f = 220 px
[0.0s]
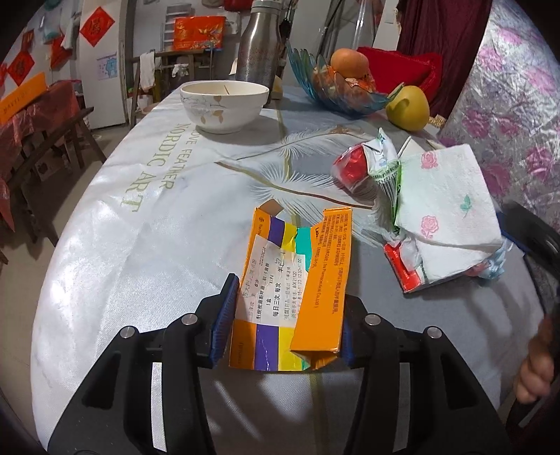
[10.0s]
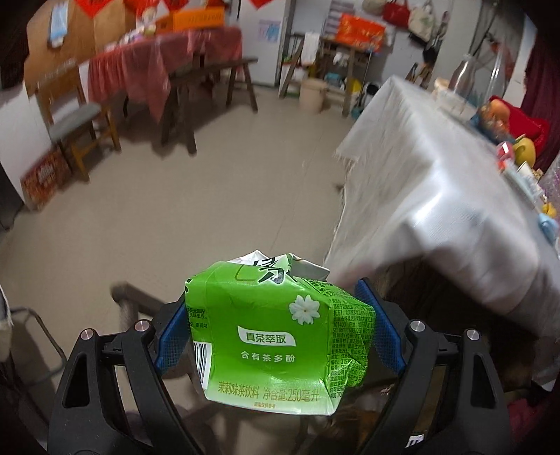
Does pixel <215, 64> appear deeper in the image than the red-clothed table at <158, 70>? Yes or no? yes
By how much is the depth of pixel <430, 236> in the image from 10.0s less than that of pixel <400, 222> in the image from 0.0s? 0.025m
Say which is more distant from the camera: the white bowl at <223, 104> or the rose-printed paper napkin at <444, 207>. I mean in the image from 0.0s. the white bowl
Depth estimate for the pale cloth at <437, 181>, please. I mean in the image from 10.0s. 0.144m
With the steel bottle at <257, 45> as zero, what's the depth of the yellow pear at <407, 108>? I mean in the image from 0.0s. 0.140m
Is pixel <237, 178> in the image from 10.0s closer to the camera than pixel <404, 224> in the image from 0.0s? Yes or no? no
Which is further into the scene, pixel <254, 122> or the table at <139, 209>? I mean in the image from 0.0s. pixel <254, 122>
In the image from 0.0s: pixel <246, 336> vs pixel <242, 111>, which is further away pixel <242, 111>
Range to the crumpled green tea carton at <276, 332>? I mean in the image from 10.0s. 0.079m
